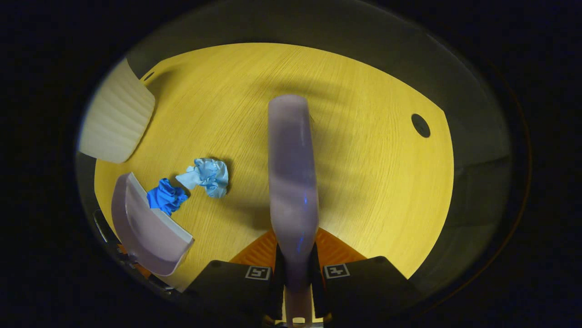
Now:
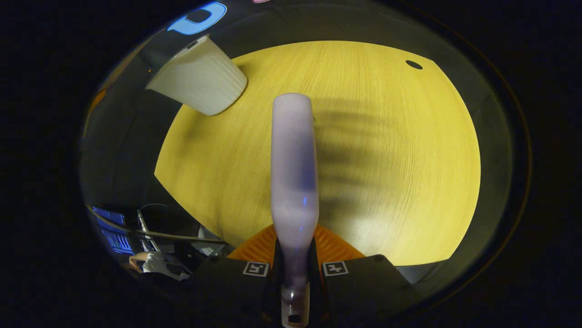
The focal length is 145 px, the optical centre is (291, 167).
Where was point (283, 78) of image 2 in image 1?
[331, 74]
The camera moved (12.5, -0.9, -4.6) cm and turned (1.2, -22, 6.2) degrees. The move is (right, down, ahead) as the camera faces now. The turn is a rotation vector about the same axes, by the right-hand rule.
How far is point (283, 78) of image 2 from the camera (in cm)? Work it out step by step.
Match in image 1: (331, 74)
Lens distortion: too large to triangulate
Depth ≈ 20.1 cm
